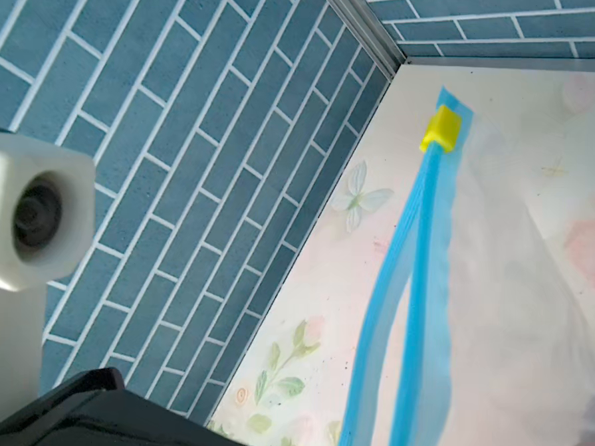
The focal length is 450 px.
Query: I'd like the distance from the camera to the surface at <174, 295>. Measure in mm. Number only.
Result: 689
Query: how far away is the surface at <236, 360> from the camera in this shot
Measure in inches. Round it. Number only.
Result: 30
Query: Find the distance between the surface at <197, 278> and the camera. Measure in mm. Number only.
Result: 703
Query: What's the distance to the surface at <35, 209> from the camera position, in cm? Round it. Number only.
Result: 11
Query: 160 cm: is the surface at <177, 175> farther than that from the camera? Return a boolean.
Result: false
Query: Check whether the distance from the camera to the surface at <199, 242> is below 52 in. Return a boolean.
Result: true
